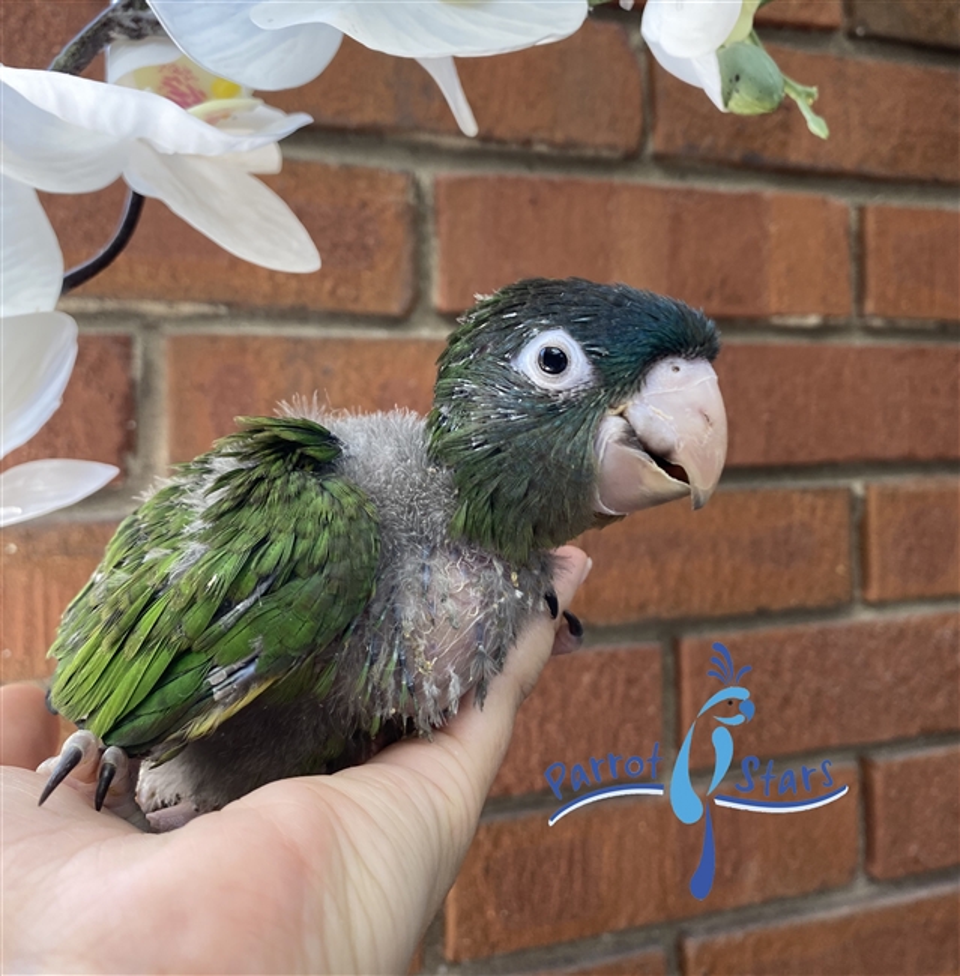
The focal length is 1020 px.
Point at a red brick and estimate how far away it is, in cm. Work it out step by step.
Position in the image: (634, 868)
Opposite edges: (448, 898), (857, 835)
Apparent span = sqrt((857 - 448)**2 + (898 - 835)**2) = 414 px
Actual span ~ 19.5 cm
Distance = focal length * actual span / apparent span = 1020 * 19.5 / 414 = 48.0 cm
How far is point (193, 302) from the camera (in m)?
0.424
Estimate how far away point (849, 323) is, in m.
0.510
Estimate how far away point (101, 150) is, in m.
0.258
